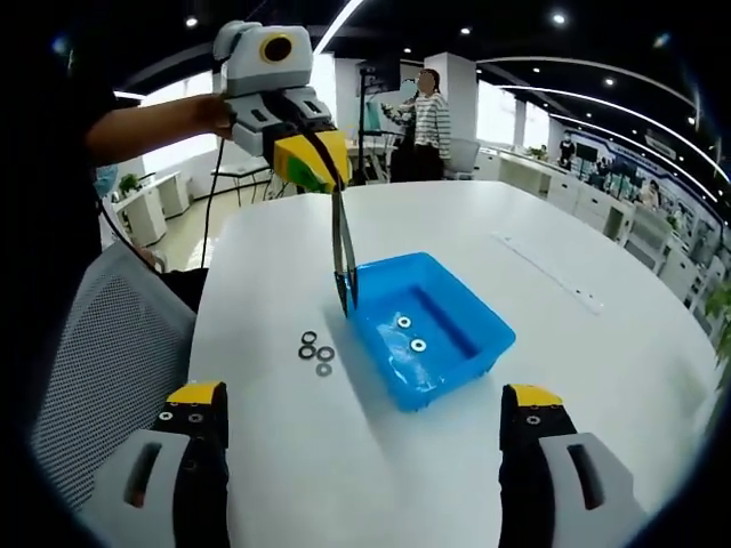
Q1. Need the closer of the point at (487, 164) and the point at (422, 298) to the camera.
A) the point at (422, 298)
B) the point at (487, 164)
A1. A

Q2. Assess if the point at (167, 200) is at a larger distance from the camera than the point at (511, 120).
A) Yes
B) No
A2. B

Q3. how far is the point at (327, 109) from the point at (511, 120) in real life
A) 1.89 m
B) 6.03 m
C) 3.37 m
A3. B

